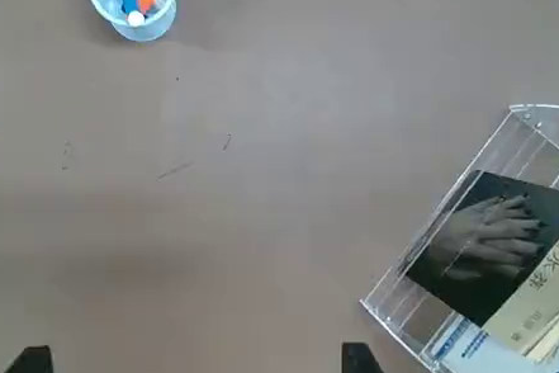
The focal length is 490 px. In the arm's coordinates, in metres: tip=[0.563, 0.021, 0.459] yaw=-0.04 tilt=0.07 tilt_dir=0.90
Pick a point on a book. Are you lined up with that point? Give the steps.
Book: at (519, 255)
Going straight down, the gripper lands at: (209, 196)
Error right in the image ≈ 0.310 m
Error up in the image ≈ -0.051 m
Image right, in the arm's axes = (cos(yaw), sin(yaw)) = (cos(-0.04), sin(-0.04)) = (0.999, -0.040)
Image up, in the arm's axes = (-sin(yaw), cos(yaw)) = (0.040, 0.999)
Move = error right × image right + error up × image up = 0.310 × (0.999, -0.040) + (-0.051) × (0.040, 0.999) = (0.308, -0.063) m
Goal = tip + move = (0.563, 0.021) + (0.308, -0.063) = (0.871, -0.042) m
Distance to move = √(0.308² + (-0.063)²) = 0.314 m
Lined up (within 0.02 m)? 0.314 ≥ 0.02, so no
